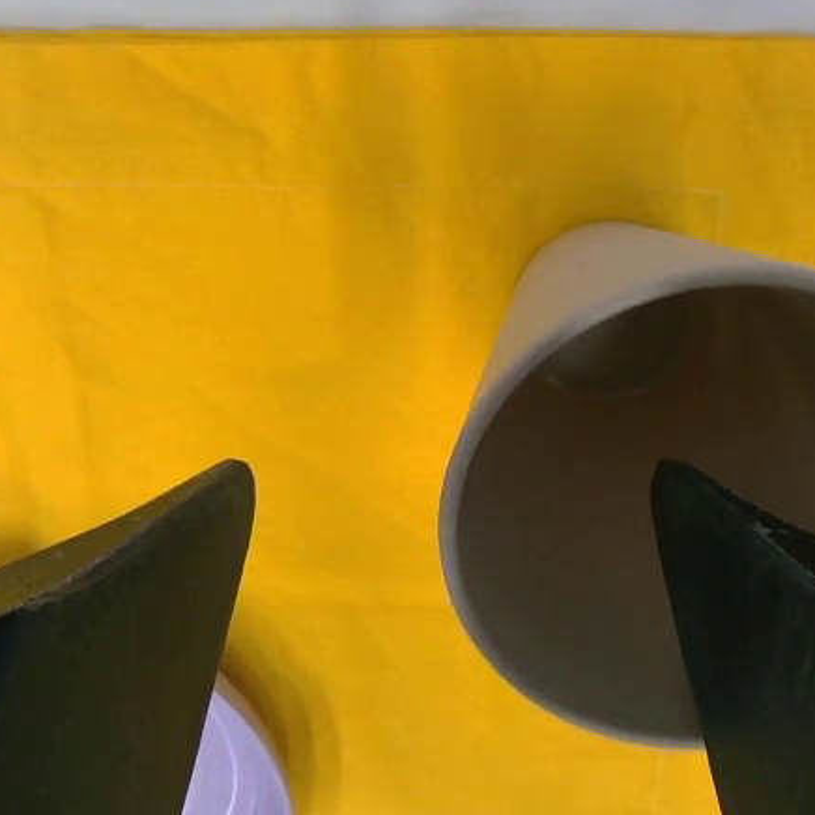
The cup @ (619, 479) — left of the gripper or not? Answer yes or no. No.
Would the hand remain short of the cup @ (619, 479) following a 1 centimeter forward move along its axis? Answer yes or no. Yes.
